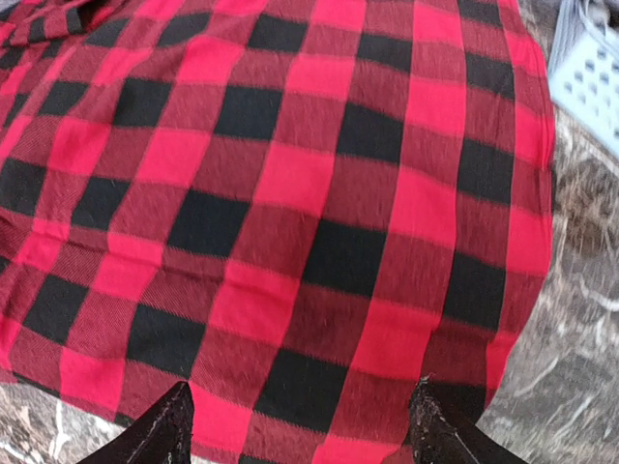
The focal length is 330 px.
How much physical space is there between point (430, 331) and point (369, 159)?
10.2 centimetres

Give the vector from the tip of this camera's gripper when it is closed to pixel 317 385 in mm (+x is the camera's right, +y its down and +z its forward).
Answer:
(8, 26, 64)

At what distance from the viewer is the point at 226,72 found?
0.21m

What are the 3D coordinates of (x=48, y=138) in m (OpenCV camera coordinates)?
(-0.184, -0.069, 0.187)

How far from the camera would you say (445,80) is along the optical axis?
0.647 ft

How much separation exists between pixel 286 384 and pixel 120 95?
8.70 inches

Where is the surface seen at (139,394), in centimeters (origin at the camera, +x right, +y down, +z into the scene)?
(-9.1, 9.2, 15.7)

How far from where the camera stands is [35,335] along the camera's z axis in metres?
0.15

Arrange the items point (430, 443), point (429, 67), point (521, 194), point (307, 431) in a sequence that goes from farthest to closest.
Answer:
point (429, 67) → point (521, 194) → point (307, 431) → point (430, 443)

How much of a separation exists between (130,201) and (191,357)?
0.332 feet

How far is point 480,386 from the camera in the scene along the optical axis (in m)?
0.15

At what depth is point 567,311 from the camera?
17.0 cm

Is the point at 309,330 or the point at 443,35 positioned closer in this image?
the point at 309,330

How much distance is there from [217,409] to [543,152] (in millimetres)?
258

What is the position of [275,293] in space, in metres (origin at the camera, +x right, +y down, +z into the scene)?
(-0.013, 0.032, 0.170)

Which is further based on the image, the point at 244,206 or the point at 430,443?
the point at 244,206

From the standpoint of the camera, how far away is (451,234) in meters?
0.17

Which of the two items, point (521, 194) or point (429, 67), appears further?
point (429, 67)

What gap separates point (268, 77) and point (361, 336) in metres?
0.17

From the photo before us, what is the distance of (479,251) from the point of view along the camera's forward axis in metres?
0.17

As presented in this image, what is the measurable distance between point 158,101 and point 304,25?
0.12 metres

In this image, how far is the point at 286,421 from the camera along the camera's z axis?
14.8 centimetres

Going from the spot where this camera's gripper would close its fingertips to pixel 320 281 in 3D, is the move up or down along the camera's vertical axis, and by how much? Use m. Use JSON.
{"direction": "up", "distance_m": 0.026}

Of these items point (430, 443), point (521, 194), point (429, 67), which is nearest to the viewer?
point (430, 443)

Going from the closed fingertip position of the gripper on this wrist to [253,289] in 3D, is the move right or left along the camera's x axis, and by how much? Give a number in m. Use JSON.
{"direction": "left", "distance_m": 0.025}

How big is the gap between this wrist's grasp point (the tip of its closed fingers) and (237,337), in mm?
75

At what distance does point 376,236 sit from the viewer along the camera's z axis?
176 millimetres
